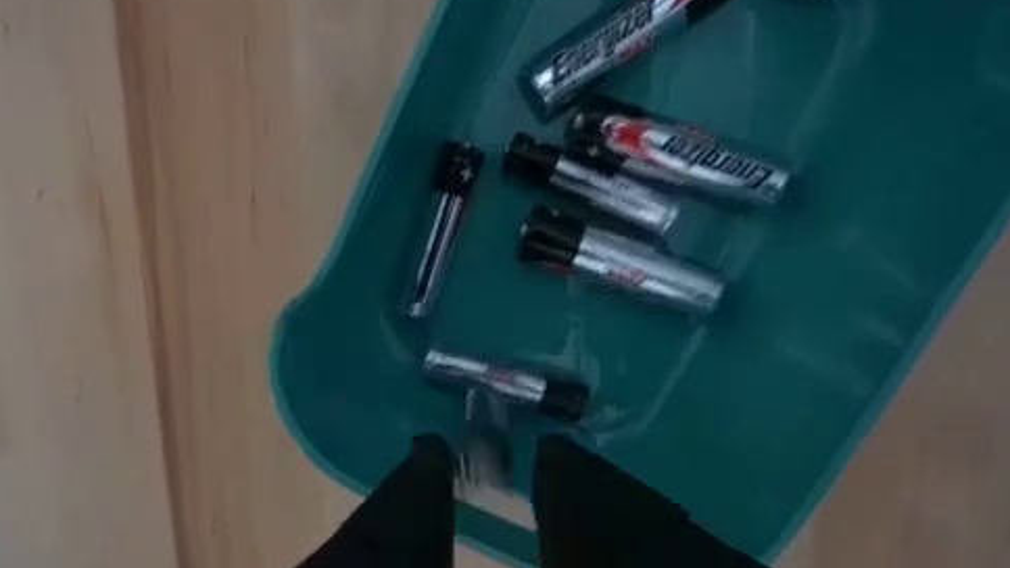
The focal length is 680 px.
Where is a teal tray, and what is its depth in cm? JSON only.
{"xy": [898, 82], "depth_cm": 14.4}
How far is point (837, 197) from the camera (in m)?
0.151
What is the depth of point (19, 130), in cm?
17.8
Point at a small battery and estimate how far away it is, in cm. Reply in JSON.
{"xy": [554, 395], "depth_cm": 17.5}
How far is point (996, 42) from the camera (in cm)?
12.4
